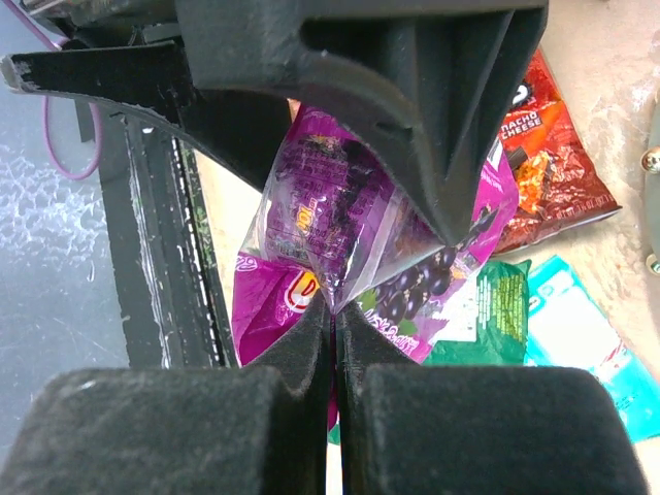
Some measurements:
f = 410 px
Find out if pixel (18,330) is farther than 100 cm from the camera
no

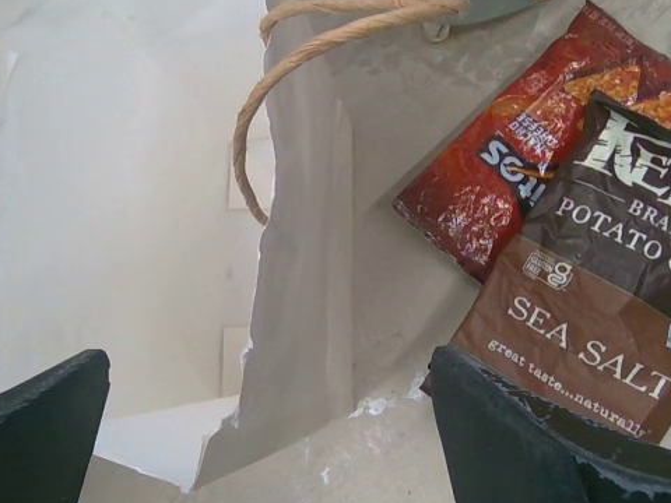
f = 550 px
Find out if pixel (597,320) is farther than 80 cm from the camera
no

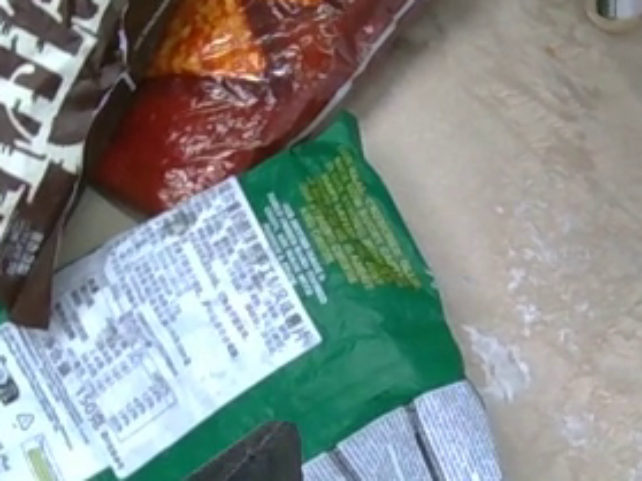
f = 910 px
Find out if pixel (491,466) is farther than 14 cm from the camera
yes

